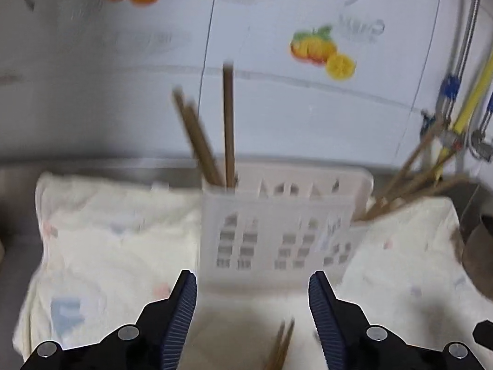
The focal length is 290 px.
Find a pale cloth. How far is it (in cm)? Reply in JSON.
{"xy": [100, 239], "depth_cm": 32.6}
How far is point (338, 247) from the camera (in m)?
0.312
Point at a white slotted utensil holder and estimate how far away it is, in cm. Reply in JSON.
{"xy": [277, 226], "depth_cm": 27.1}
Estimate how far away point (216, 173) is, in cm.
23.3
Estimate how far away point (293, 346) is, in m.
0.278
